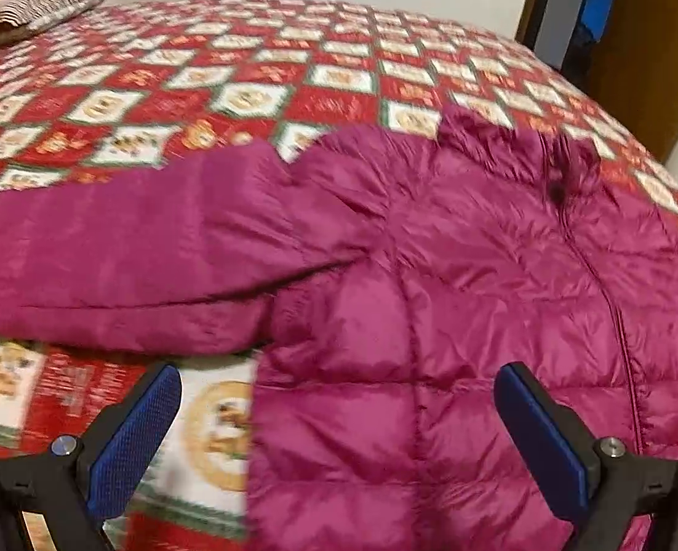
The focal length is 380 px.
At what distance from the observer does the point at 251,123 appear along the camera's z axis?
11.48 inches

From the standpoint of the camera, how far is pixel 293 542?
0.102 m

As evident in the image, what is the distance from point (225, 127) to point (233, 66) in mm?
150

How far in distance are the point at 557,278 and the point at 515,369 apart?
0.138 metres

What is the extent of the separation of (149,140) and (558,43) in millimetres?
3664

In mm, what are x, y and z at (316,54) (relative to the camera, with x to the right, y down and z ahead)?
(-29, -285, 432)

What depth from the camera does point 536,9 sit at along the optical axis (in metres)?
2.323

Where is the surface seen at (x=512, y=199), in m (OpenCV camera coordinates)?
(0.125, -0.054, 0.251)

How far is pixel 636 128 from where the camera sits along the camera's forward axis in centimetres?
147.5

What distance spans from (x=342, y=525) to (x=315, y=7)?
3.186 feet

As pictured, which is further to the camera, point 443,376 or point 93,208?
point 93,208

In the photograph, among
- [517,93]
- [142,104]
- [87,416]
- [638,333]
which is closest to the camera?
[87,416]

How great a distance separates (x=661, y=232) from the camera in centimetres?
26.2

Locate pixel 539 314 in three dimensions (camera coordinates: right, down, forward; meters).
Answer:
(0.106, 0.022, 0.181)

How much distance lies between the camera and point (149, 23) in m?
0.559

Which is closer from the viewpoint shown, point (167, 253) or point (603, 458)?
point (603, 458)

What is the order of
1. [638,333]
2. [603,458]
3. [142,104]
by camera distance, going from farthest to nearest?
[142,104] → [638,333] → [603,458]

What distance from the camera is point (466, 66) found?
509mm

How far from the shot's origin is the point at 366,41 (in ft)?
1.703

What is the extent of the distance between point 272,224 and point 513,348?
127mm

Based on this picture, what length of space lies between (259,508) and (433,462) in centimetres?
6.4

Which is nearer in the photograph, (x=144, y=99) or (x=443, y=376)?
(x=443, y=376)

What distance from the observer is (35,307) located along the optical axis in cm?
14.4
